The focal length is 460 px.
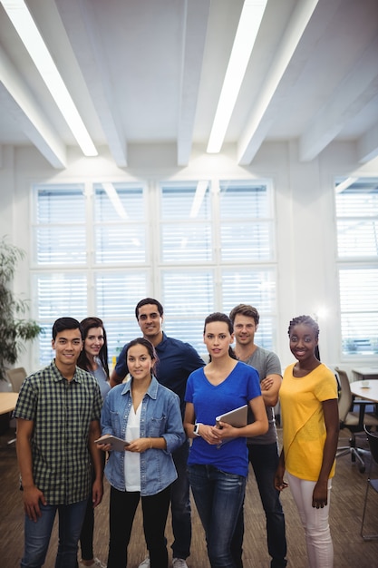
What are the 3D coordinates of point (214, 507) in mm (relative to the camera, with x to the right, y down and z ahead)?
(117, 1033, 2145)

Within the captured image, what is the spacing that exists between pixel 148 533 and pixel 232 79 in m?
4.40

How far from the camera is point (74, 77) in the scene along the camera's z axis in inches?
202

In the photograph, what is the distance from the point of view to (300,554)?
3027 millimetres

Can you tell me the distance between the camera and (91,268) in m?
7.45

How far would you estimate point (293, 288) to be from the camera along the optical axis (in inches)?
293

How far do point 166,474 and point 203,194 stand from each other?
5849mm

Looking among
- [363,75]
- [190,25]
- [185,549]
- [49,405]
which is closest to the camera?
[49,405]

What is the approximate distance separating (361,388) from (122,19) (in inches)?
175

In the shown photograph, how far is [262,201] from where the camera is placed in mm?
7703

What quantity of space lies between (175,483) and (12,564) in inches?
47.2

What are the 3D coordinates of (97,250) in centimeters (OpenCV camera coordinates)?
(-149, -54, 753)

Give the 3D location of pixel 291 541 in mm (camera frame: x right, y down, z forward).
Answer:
(713, 1789, 3229)

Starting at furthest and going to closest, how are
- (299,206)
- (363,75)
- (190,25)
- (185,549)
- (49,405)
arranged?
(299,206), (363,75), (190,25), (185,549), (49,405)

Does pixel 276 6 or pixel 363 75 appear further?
pixel 363 75

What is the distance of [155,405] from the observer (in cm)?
230

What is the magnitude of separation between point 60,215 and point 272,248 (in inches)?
138

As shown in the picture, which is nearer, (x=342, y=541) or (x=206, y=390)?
(x=206, y=390)

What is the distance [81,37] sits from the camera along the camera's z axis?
12.7ft

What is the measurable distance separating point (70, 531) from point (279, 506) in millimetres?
1121

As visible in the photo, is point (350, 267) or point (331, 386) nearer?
point (331, 386)

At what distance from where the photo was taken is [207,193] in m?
7.62

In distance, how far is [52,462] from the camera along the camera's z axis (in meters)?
2.13
